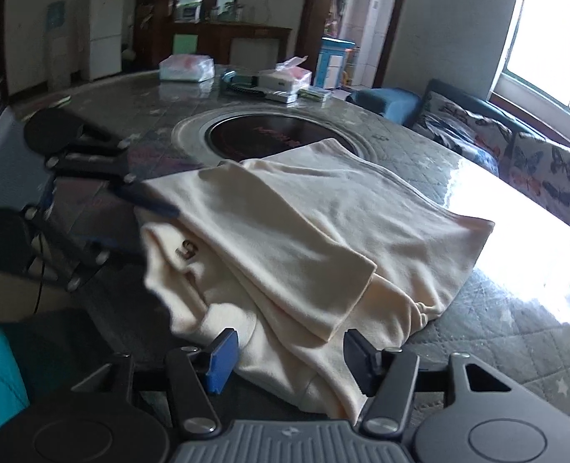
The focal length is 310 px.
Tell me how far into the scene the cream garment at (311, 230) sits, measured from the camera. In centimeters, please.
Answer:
That's 26.0 centimeters.
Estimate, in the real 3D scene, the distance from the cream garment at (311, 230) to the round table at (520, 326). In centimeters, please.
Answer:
23.8 centimeters
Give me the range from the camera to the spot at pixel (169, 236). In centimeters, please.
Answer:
That's 22.8 centimeters.
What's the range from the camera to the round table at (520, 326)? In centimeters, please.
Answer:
23.7 centimeters or so.
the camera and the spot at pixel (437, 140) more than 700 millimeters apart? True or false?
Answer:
True.
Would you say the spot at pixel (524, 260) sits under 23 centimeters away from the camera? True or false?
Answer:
False.
